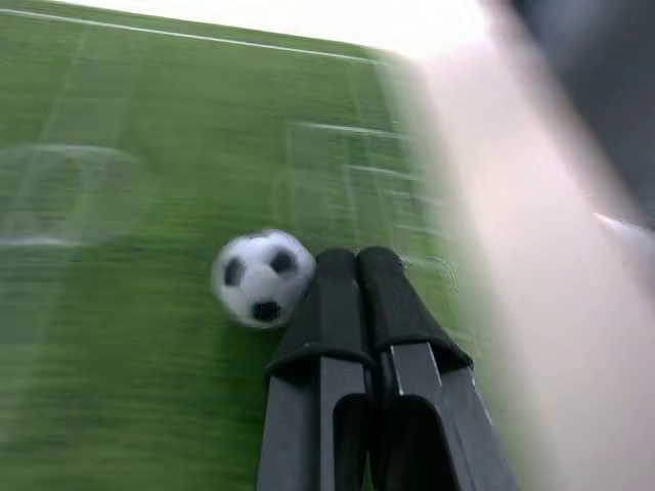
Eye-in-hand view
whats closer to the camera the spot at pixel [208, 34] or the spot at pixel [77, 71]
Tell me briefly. The spot at pixel [77, 71], it seems.
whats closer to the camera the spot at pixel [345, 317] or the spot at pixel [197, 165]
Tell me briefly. The spot at pixel [345, 317], it seems.
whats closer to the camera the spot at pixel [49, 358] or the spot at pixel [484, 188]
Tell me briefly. The spot at pixel [49, 358], it seems.
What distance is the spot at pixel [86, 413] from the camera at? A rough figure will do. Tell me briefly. Somewhere near 9 cm.
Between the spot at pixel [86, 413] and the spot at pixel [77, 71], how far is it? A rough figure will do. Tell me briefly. About 13 cm, straight-line.
